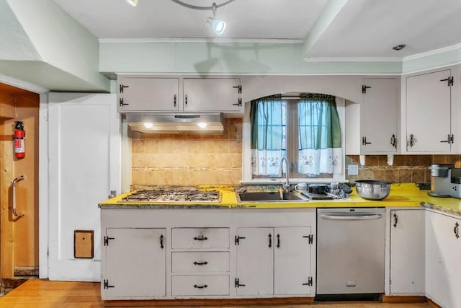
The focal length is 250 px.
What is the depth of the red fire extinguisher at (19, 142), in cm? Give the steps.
Opposite edges: (19, 120), (19, 159)
Physical size ≈ 40.7 cm
Size in the image = 159 - 120 = 39 px
Distance = focal length · physical size / size in the image = 250 · 40.7 / 39 = 260.9 cm
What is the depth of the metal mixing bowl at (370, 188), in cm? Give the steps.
Opposite edges: (355, 189), (390, 190)
Physical size ≈ 31.1 cm
Size in the image = √((390 - 355)² + (190 - 189)²) = 35 px
Distance = focal length · physical size / size in the image = 250 · 31.1 / 35 = 222.1 cm
